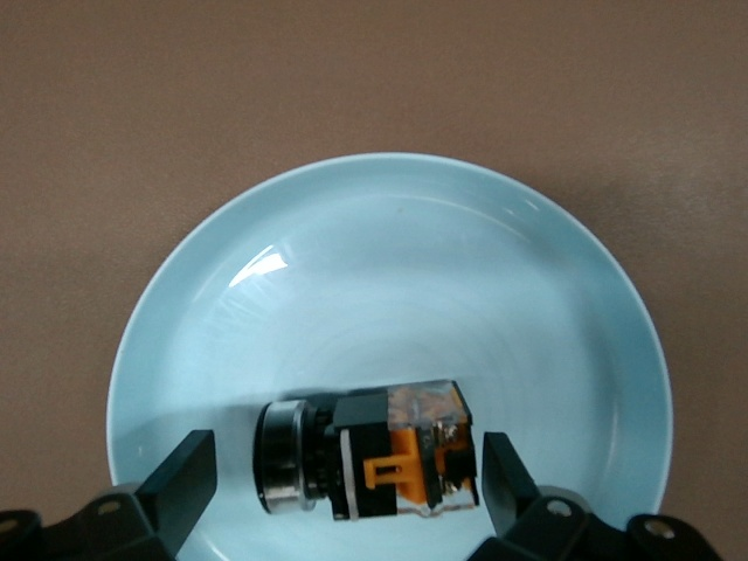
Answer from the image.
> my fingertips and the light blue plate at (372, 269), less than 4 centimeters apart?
No
